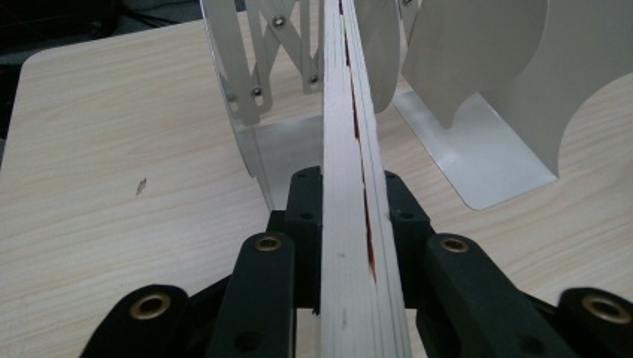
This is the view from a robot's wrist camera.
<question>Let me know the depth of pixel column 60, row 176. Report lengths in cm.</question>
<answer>around 26.5 centimeters</answer>
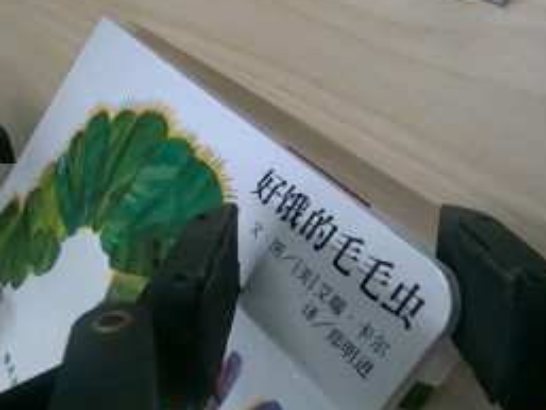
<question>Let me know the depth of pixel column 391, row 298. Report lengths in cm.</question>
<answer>around 8.5 centimeters</answer>
